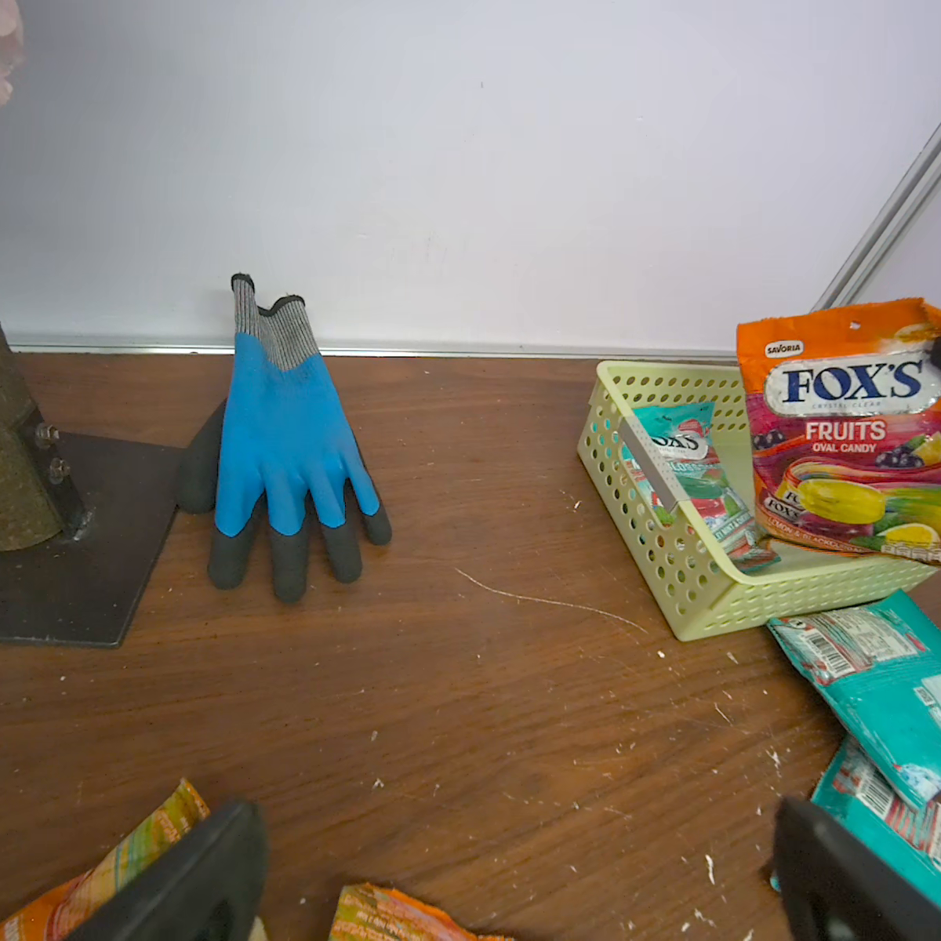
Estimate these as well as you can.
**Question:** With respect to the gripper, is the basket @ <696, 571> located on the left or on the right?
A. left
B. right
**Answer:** B. right

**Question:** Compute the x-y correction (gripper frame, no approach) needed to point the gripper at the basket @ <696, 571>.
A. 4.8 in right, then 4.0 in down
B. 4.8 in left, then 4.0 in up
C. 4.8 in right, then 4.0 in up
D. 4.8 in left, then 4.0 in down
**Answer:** A. 4.8 in right, then 4.0 in down

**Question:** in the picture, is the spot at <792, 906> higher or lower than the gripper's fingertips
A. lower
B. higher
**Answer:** A. lower

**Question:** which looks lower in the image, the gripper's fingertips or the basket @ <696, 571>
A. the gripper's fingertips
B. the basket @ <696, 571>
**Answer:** A. the gripper's fingertips

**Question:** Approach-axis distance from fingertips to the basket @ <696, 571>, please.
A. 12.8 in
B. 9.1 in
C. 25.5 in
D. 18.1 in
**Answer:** B. 9.1 in

